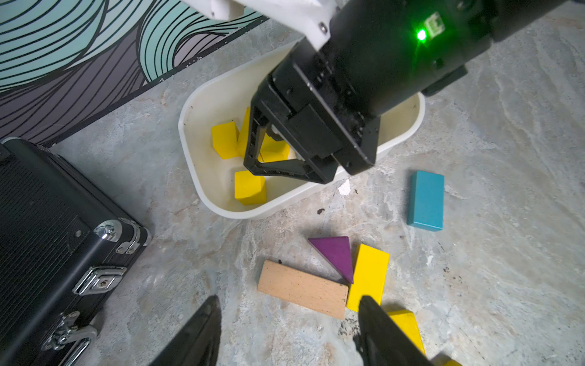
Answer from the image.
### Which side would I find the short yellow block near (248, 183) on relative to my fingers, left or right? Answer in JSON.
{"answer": "left"}

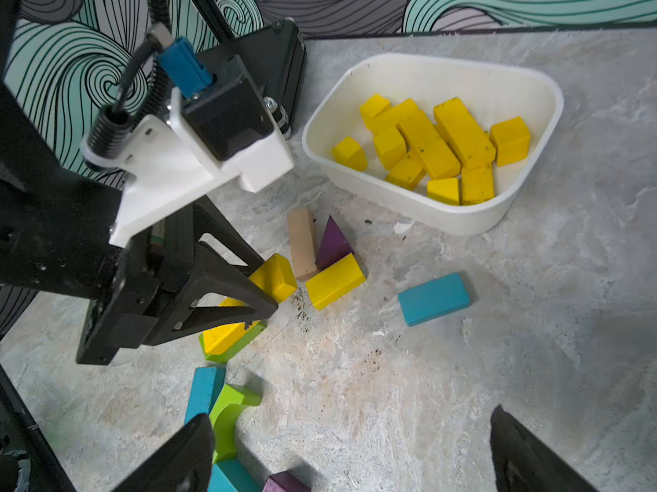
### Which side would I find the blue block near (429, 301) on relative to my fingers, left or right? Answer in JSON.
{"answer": "right"}

